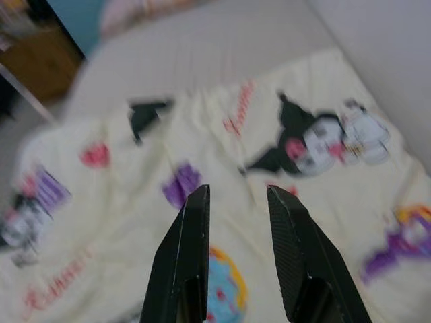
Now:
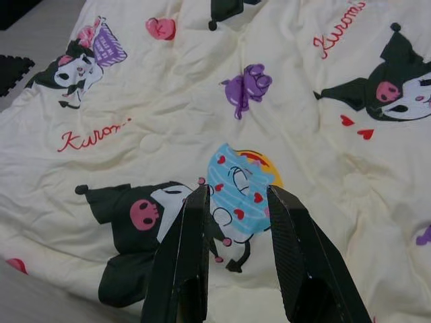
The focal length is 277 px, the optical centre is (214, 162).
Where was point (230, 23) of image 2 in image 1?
[154, 134]
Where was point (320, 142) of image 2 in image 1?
[259, 216]
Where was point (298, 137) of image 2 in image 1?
[239, 218]
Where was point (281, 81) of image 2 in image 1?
[208, 170]
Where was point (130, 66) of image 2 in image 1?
[76, 202]
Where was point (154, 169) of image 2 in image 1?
[122, 299]
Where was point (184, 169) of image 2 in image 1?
hidden
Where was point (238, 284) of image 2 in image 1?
out of view
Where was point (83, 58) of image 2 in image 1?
[31, 210]
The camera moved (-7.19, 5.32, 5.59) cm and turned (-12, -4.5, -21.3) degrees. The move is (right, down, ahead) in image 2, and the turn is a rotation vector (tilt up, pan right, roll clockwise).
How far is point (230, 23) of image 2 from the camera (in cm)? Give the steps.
In image 1: (154, 134)
Lens distortion: small
Without the rotation = (154, 134) rotated by (12, 4.5, 21.3) degrees = (199, 58)
Shift in y = 58 − 23 = 35 px
Pixels from centre = 58 − 162 = -104 px
Depth = (focal length × move down − pixels from centre × move ahead) ÷ shift = (277 × 5.32 − (-104) × 5.59) ÷ 35 = (1473.64 − (-581.36)) ÷ 35 = 2055 ÷ 35 = 58.7 cm
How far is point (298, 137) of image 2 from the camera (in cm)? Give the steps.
In image 1: (239, 218)
Lens distortion: small
Without the rotation = (239, 218) rotated by (12, 4.5, 21.3) degrees = (249, 170)
Shift in x = 249 − 298 = -49 px
Pixels from centre = 249 − 214 = 35 px
Depth = (focal length × move right − pixels from centre × move ahead) ÷ shift = (277 × (-7.19) − 35 × 5.59) ÷ (-49) = (-1991.63 − 195.65) ÷ (-49) = -2187.28 ÷ (-49) = 44.6 cm
